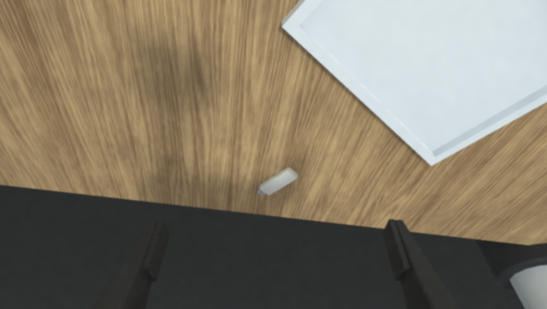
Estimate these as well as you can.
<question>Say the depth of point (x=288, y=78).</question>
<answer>It's about 21.5 cm away.</answer>
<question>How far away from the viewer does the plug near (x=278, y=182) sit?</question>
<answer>Depth: 28.2 cm.</answer>
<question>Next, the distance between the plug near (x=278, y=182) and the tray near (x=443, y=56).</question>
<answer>approx 16.5 cm</answer>
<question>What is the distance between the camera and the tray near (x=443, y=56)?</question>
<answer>That's 19.7 cm.</answer>
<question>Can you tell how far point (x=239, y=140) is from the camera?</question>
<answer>It's roughly 25.6 cm from the lens.</answer>
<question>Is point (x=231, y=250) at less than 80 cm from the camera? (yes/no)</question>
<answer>no</answer>
